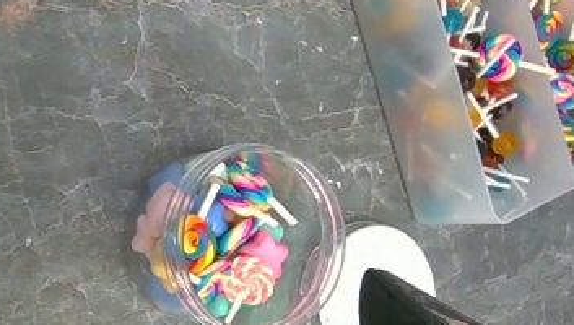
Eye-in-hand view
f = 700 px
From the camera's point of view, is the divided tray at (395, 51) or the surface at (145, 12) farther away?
divided tray at (395, 51)

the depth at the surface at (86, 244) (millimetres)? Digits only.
313

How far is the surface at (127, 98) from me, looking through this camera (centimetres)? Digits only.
33.1

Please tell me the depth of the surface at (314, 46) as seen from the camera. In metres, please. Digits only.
0.398

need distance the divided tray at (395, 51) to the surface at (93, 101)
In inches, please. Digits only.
6.7

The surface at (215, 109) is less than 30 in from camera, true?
Yes

